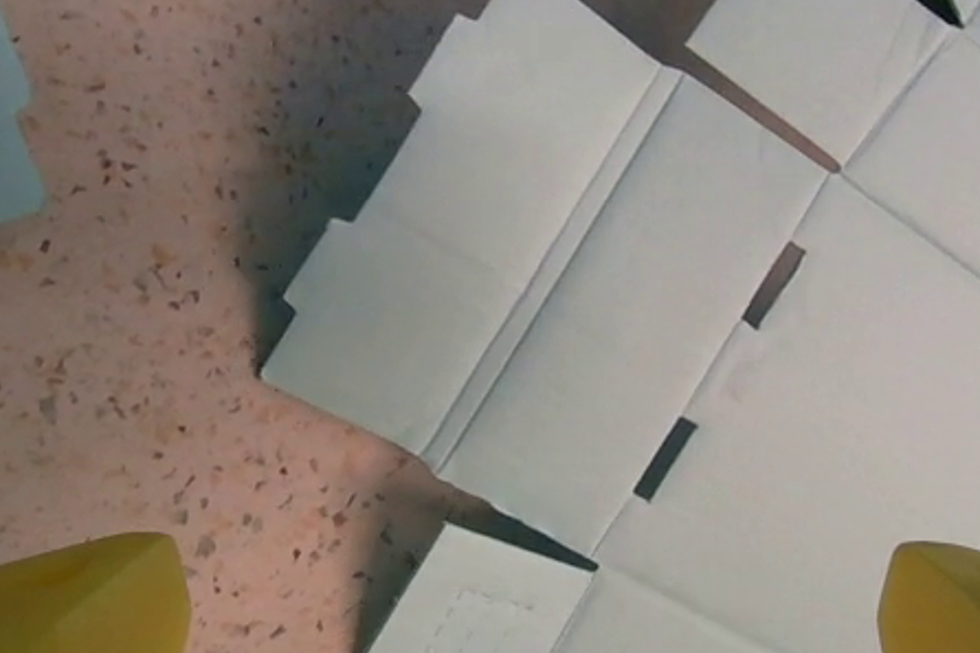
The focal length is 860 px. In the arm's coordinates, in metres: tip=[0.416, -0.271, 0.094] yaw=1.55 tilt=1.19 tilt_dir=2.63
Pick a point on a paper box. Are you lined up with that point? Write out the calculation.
Paper box: pixel (732, 368)
Going straight down, the gripper lands at: (164, 624)
Gap right in the image ≈ 0.087 m
Gap up in the image ≈ 0.055 m
Image right, in the arm's axes = (cos(yaw), sin(yaw)) = (cos(1.55), sin(1.55)) = (0.021, 1.000)
Image up, in the arm's axes = (-sin(yaw), cos(yaw)) = (-1.000, 0.021)
Move = gap right * image right + gap up * image up = 0.087 * (0.021, 1.000) + 0.055 * (-1.000, 0.021) = (-0.053, 0.088) m
New position = tip + move = (0.416, -0.271) + (-0.053, 0.088) = (0.363, -0.183) m
Length of the move = sqrt((-0.053)^2 + 0.088^2) = 0.103 m
Lined up (within 0.02 m)? 0.103 >= 0.02, so no
